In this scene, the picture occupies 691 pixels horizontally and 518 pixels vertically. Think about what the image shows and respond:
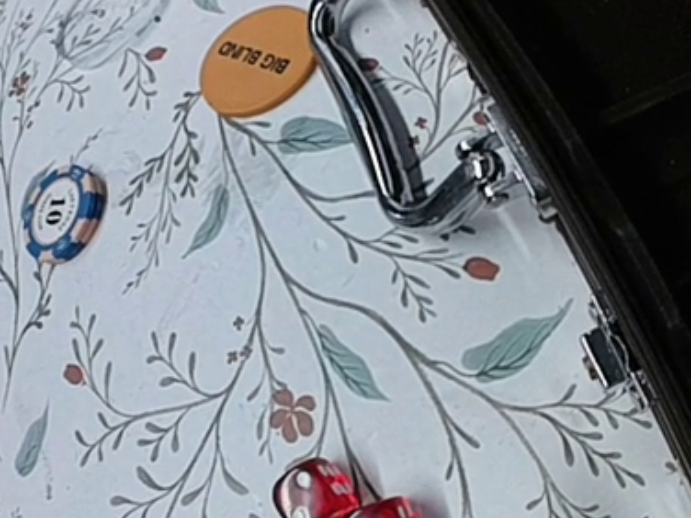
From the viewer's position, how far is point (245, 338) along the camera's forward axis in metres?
0.19

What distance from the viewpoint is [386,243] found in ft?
0.59

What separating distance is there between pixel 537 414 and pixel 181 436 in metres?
0.11

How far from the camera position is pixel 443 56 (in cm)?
19.4

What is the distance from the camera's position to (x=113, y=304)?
213 millimetres

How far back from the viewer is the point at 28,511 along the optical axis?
0.664ft

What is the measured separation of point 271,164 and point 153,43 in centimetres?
9.8

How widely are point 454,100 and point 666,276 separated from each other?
0.298ft

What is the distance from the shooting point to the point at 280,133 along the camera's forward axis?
0.683 feet

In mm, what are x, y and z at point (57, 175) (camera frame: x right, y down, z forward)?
(-119, -36, 240)

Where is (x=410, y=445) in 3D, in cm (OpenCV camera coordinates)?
(1.7, 4.9, 15.8)

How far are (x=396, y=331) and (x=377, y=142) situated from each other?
56 millimetres

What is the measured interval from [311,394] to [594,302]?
0.09 metres

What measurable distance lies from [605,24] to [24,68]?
27.6 cm

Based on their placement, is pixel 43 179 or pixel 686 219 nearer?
pixel 686 219

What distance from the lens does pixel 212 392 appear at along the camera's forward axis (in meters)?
0.19

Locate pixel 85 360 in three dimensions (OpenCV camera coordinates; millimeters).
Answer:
(-94, 34, 211)

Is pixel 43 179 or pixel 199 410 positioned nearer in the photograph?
pixel 199 410

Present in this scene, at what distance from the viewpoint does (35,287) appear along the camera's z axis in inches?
9.19

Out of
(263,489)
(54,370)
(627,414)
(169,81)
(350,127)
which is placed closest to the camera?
(627,414)

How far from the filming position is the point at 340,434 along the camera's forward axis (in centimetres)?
16.7

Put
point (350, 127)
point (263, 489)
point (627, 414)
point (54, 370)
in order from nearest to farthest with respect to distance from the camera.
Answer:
point (627, 414), point (263, 489), point (350, 127), point (54, 370)

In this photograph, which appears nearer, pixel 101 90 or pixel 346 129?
pixel 346 129
